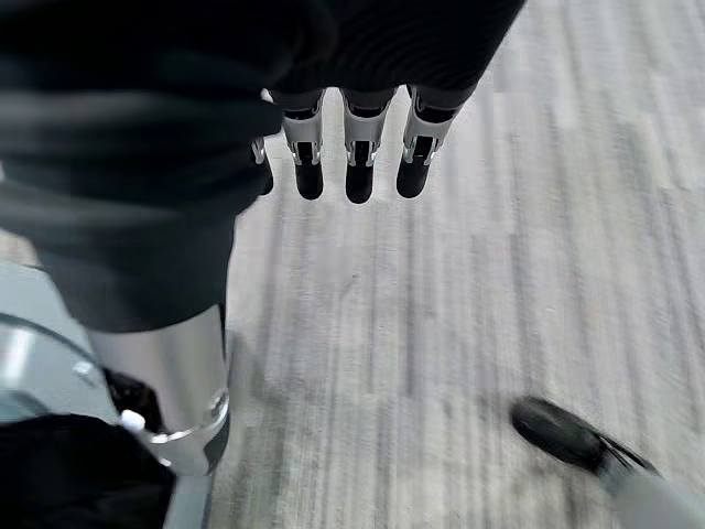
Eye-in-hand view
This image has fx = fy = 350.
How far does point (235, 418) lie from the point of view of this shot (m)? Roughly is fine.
0.64 m.
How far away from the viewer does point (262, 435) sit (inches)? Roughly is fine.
24 in.
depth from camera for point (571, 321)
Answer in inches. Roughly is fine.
22 in.
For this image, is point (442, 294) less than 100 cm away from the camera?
Yes.
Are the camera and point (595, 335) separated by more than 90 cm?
No.
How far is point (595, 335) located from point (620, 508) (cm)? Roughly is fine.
24 cm.
